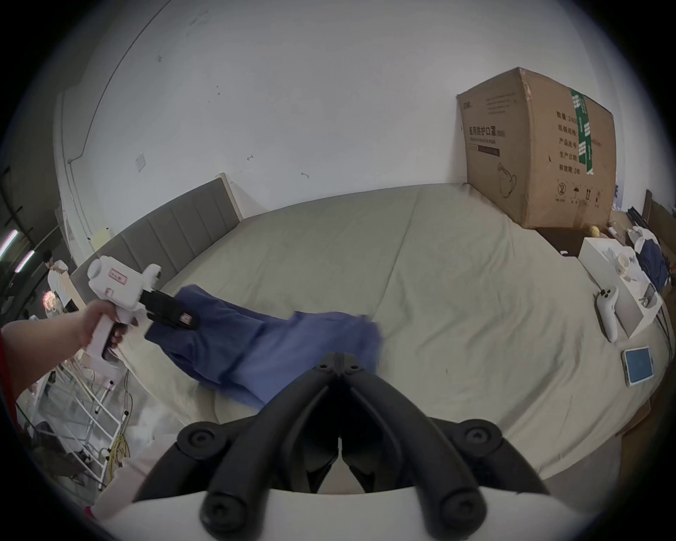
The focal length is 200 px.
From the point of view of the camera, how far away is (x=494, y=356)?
212mm

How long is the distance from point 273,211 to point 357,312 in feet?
3.53

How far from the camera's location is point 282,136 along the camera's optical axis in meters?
0.98

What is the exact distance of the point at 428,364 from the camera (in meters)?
0.24

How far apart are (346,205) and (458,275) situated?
2.178ft

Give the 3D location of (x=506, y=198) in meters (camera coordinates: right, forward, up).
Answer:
(0.603, 0.518, 0.260)

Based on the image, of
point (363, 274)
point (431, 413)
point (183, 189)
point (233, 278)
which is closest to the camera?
point (431, 413)

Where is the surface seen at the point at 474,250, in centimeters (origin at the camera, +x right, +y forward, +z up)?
(33.0, 41.2, 5.0)

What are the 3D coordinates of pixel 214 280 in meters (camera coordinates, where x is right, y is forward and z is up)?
(-0.430, 0.618, -0.035)

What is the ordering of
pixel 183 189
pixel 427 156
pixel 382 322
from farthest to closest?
pixel 183 189 > pixel 427 156 > pixel 382 322

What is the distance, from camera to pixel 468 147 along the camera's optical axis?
2.486 feet

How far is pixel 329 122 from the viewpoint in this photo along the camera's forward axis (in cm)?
89.4

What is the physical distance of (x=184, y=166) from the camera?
1.16 m

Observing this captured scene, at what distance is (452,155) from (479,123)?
30.6 cm

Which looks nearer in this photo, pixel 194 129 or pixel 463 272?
pixel 463 272

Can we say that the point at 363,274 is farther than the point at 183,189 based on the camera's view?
No

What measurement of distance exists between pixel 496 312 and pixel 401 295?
18.0 cm

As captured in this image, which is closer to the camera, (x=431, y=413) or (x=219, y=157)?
(x=431, y=413)

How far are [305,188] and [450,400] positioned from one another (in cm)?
122.9

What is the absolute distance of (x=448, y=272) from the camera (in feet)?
1.23

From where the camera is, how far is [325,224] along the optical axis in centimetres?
75.9

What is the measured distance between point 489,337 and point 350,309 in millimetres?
246

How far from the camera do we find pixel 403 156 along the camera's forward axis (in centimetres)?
93.0
